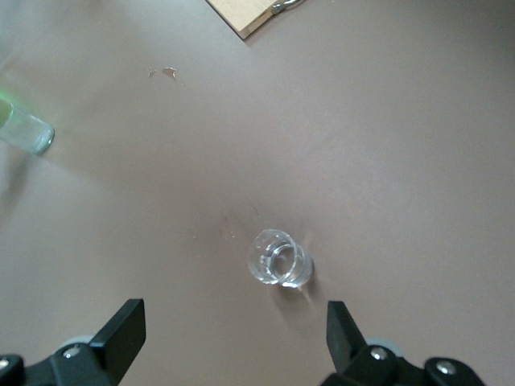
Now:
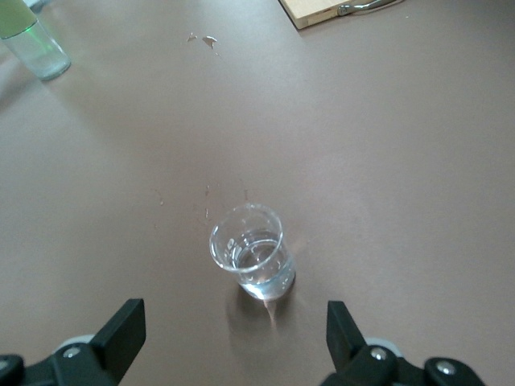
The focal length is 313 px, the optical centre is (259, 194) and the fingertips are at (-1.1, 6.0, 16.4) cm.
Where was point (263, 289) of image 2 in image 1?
[296, 281]
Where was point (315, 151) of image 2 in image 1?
[296, 157]
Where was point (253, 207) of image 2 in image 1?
[271, 230]
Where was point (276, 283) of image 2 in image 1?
[302, 274]
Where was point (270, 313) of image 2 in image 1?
[305, 294]
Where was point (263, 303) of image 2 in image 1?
[298, 289]
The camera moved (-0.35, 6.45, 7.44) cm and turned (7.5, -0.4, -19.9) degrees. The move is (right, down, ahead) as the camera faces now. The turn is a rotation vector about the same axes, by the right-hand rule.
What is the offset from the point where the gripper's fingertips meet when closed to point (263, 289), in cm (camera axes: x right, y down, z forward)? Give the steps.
Match in image 1: (296, 281)
Lens distortion: small
Without the rotation = (296, 281) rotated by (-7.5, 0.4, 19.9) degrees = (259, 335)
Parallax in y = 335 − 289 = 46 px
Pixels from centre = 335 − 194 = 141 px
Depth = (focal length × move down − pixels from centre × move ahead) / parallax = (313 × 6.45 − 141 × 7.44) / 46 = (2018.85 − 1049.04) / 46 = 969.81 / 46 = 21.1 cm
Right of the camera = (x − centre x) × depth / focal length = (263 − 259) × 21.1 / 313 = 0.3 cm
Down from the camera = (y − centre y) × depth / focal length = (289 − 194) × 21.1 / 313 = 6.4 cm
From the fingertips = (right, down, depth) − fingertips = (0.3, 6.4, 21.1) − (-1.1, 6.0, 16.4) = (1.4, 0.4, 4.7) cm
If I closed now, would that point be between the fingertips? no
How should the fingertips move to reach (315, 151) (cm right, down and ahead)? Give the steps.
Match in image 1: (296, 157)
Lens distortion: small
Without the rotation = (296, 157) rotated by (-7.5, 0.4, 19.9) degrees = (301, 212)
Parallax in y = 212 − 151 = 61 px
Pixels from centre = 212 − 194 = 18 px
Depth = (focal length × move down − pixels from centre × move ahead) / parallax = (313 × 6.45 − 18 × 7.44) / 61 = (2018.85 − 133.92) / 61 = 1884.93 / 61 = 30.9 cm
Right of the camera = (x − centre x) × depth / focal length = (315 − 259) × 30.9 / 313 = 5.5 cm
Down from the camera = (y − centre y) × depth / focal length = (151 − 194) × 30.9 / 313 = -4.2 cm
From the fingertips = (right, down, depth) − fingertips = (5.5, -4.2, 30.9) − (-1.1, 6.0, 16.4) = (6.6, -10.2, 14.5) cm
If I closed now, would that point be between the fingertips? no
